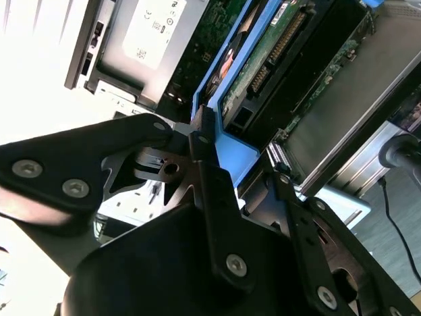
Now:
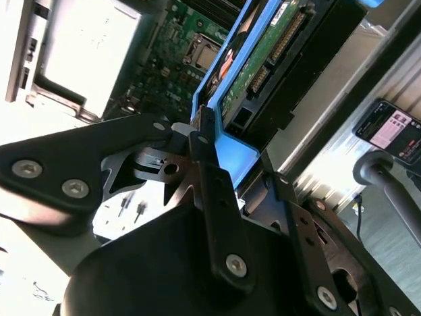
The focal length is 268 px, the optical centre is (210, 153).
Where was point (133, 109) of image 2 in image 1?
[174, 96]
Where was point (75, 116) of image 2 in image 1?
[135, 102]
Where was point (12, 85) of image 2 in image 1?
[74, 71]
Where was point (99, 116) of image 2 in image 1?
[156, 102]
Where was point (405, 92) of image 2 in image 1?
out of view
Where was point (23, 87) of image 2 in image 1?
[84, 73]
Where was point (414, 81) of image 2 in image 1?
out of view
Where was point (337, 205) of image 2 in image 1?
[360, 188]
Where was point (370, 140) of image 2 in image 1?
[398, 124]
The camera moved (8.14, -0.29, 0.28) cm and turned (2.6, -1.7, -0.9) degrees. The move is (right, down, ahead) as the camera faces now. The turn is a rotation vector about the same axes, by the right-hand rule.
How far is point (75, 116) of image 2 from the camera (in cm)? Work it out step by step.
Match in image 1: (135, 102)
Lens distortion: small
Corrected for the turn = (135, 102) rotated by (-2.6, 1.7, 0.9) degrees = (145, 114)
Disparity in x = 145 - 75 = 70 px
Pixels from centre = 145 - 210 = -65 px
Depth = (focal length × move right - pixels from centre × move ahead) / disparity = (268 × 8.14 - (-65) × 0.28) / 70 = (2181.52 - (-18.2)) / 70 = 2199.72 / 70 = 31.4 cm
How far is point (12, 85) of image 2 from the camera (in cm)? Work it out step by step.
Match in image 1: (74, 71)
Lens distortion: small
Corrected for the turn = (74, 71) rotated by (-2.6, 1.7, 0.9) degrees = (87, 83)
Disparity in x = 87 - 12 = 75 px
Pixels from centre = 87 - 210 = -123 px
Depth = (focal length × move right - pixels from centre × move ahead) / disparity = (268 × 8.14 - (-123) × 0.28) / 75 = (2181.52 - (-34.44)) / 75 = 2215.96 / 75 = 29.5 cm
